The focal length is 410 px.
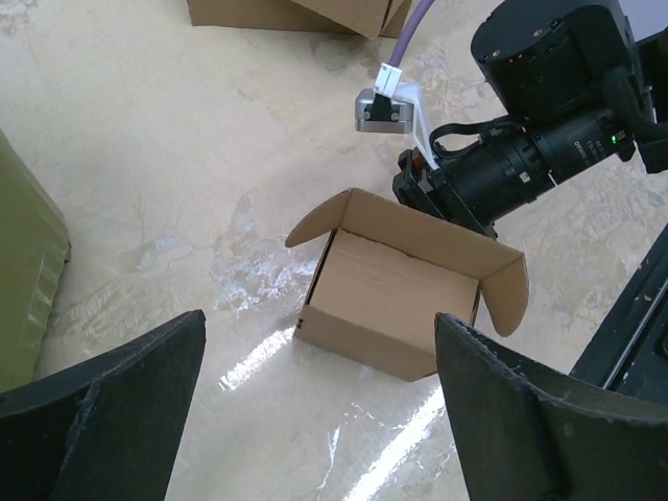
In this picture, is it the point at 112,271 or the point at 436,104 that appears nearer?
the point at 112,271

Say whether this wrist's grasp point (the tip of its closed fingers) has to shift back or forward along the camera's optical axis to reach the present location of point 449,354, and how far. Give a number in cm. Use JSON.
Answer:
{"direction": "back", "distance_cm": 2.1}

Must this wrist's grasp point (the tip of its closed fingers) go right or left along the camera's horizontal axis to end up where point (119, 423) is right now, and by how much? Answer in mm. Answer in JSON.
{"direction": "left", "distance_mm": 41}

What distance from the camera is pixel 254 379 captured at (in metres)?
0.33

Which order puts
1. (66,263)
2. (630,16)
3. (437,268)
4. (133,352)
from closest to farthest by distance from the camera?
(133,352)
(437,268)
(66,263)
(630,16)

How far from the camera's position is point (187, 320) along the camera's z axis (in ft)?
0.43

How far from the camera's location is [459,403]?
0.383 ft

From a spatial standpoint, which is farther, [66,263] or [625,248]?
[625,248]

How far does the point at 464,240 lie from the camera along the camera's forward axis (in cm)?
25.3

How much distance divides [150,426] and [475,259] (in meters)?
0.21

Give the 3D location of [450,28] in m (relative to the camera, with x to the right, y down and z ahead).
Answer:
(0.150, -0.309, 0.553)

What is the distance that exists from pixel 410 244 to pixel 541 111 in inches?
4.42

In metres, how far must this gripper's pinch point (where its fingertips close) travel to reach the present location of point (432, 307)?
0.14

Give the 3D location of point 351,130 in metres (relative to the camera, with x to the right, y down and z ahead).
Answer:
(0.012, -0.136, 0.451)

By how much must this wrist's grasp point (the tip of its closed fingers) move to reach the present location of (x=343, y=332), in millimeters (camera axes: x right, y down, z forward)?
(10, 29, 131)

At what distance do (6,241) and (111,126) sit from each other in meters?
0.21

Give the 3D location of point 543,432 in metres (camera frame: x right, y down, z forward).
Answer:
(0.036, 0.031, 0.071)

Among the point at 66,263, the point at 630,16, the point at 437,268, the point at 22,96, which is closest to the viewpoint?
the point at 437,268

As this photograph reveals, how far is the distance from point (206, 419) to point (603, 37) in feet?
1.16

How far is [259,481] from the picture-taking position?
0.30m

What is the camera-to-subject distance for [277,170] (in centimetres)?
41.4

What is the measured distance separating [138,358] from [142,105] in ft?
1.30

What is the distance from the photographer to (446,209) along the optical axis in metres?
0.29

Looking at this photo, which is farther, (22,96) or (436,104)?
(436,104)

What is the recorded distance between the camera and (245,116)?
434 mm

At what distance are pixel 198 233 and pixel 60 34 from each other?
0.933 ft

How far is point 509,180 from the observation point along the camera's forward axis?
27.4cm
